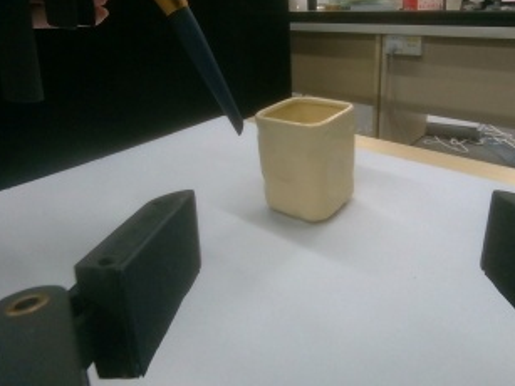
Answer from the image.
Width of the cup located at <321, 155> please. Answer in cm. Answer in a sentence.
The cup located at <321, 155> is approximately 9.4 centimeters in width.
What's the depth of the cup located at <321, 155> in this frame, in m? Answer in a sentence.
From the lens, the cup located at <321, 155> is about 0.336 meters away.
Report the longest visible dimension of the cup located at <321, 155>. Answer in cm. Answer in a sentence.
The true length of the cup located at <321, 155>, not its pixel size, is 13.3 centimeters.
